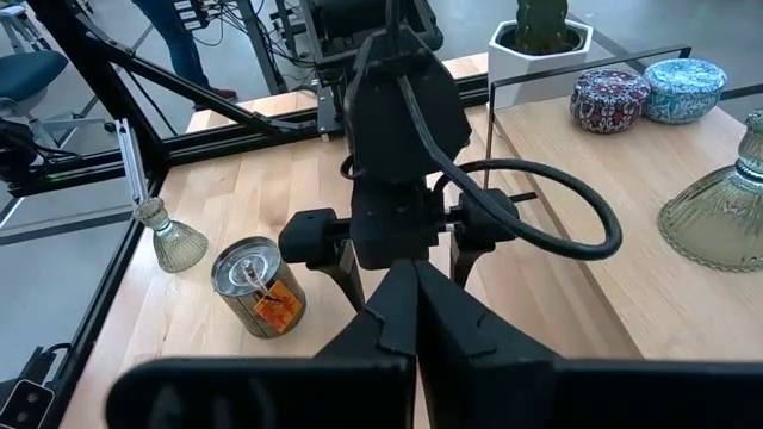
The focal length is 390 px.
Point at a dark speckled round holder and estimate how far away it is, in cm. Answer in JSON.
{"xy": [610, 98], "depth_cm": 33.7}
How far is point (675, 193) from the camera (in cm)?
30.1
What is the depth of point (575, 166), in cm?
33.9
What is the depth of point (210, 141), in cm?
71.5
